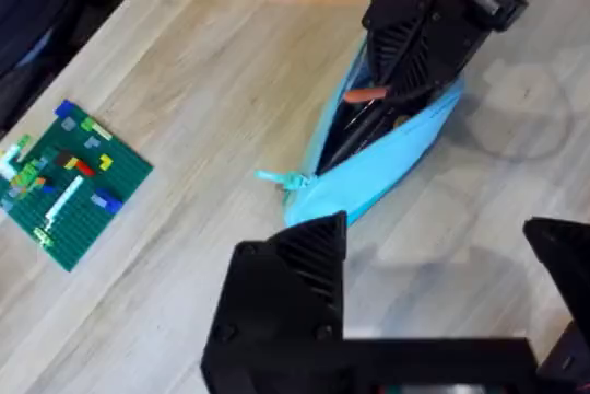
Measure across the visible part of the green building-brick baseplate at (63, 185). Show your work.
Actual size: about 16.0 cm
Endpoints: (26, 232), (107, 132)
Size in pixels = sqrt((107 - 26)^2 + (232 - 132)^2) = 129 px
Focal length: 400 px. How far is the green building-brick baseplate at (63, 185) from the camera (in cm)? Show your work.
Distance from the camera = focal length * actual size / size in pixels = 400 * 16.0 / 129 = 49.6 cm
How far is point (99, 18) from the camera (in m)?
1.627
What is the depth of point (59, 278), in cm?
48.6
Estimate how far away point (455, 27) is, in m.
0.290
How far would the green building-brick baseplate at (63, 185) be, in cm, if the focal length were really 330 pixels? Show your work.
Distance from the camera = focal length * actual size / size in pixels = 330 * 16.0 / 129 = 40.9 cm
